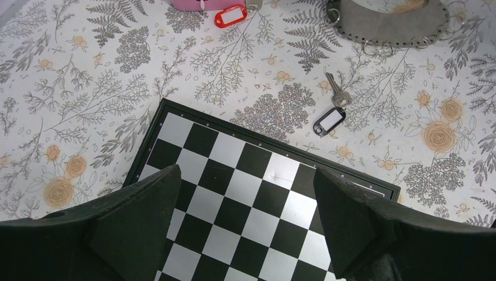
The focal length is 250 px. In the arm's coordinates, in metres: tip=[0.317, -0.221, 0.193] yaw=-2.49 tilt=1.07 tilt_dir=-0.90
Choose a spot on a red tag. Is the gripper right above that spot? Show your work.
Red tag: pixel (233, 14)
Where the gripper would land: (251, 184)
Offset right in the picture ≈ -0.028 m
Offset up in the picture ≈ 0.242 m
Picture right, in the arm's axes = (cos(yaw), sin(yaw)) = (cos(-2.49), sin(-2.49)) = (-0.795, -0.606)
Picture up, in the arm's axes = (-sin(yaw), cos(yaw)) = (0.606, -0.795)
Move = offset right × picture right + offset up × picture up = -0.028 × (-0.795, -0.606) + 0.242 × (0.606, -0.795) = (0.169, -0.175) m
Goal = tip + move = (0.317, -0.221) + (0.169, -0.175) = (0.486, -0.396) m
Length of the move = √(0.169² + (-0.175)²) = 0.243 m
Lined up (within 0.02 m)? 0.243 ≥ 0.02, so no
